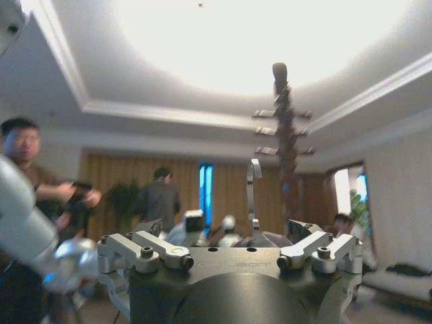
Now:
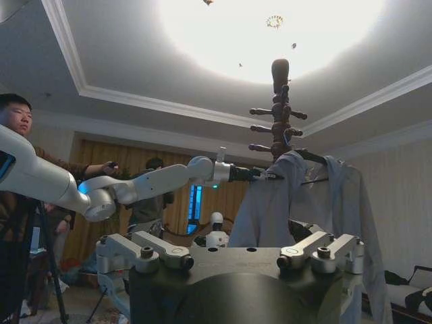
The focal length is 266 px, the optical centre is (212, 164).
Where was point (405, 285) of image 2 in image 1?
[427, 278]
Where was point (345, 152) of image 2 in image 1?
[354, 145]
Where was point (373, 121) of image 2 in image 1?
[380, 112]
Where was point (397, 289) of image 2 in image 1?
[420, 283]
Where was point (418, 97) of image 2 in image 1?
[424, 84]
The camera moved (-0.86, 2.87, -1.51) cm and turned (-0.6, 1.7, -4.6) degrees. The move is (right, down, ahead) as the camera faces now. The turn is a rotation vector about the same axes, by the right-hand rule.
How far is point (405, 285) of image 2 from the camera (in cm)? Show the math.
Match in image 1: (427, 278)
Lens distortion: small
Corrected for the turn = (427, 278) rotated by (0.6, -1.7, 4.6) degrees = (404, 288)
Shift in y = 288 - 285 = 3 px, too small to triangulate
Depth ~ 333.5 cm
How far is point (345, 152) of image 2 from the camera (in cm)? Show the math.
Match in image 1: (354, 145)
Lens distortion: small
Corrected for the turn = (354, 145) rotated by (0.6, -1.7, 4.6) degrees = (345, 153)
Shift in y = 153 - 152 = 1 px, too small to triangulate
Depth ~ 484.3 cm
